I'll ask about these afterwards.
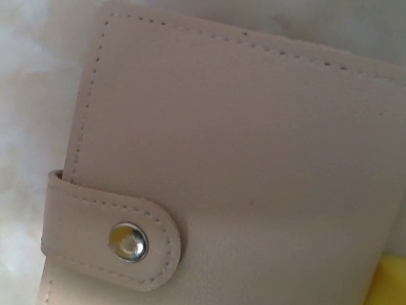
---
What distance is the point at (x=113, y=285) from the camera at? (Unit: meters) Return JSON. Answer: {"value_m": 0.085}
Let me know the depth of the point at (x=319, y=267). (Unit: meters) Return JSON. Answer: {"value_m": 0.079}
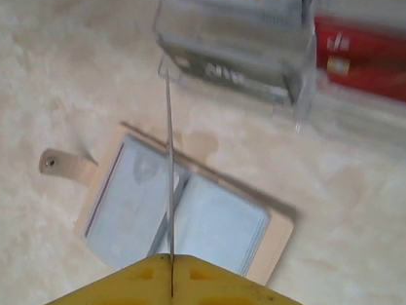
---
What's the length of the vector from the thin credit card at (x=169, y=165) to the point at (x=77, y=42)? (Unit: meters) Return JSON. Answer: {"value_m": 0.153}
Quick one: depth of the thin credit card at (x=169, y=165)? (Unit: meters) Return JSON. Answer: {"value_m": 0.277}
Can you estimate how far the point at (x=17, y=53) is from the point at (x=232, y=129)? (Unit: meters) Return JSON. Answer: {"value_m": 0.245}
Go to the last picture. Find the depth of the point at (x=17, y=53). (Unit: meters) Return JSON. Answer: {"value_m": 0.369}
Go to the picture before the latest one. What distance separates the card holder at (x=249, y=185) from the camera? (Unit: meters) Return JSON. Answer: {"value_m": 0.078}
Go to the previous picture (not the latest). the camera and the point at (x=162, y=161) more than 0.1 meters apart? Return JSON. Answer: {"value": false}
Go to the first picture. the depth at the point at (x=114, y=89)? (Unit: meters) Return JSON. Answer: {"value_m": 0.079}
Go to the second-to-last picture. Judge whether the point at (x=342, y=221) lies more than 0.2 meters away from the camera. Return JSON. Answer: {"value": false}
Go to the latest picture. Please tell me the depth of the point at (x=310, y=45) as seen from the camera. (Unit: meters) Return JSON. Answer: {"value_m": 0.199}
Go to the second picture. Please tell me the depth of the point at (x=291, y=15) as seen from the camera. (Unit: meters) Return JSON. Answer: {"value_m": 0.200}
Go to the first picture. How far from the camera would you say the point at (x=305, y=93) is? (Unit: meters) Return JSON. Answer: {"value_m": 0.074}
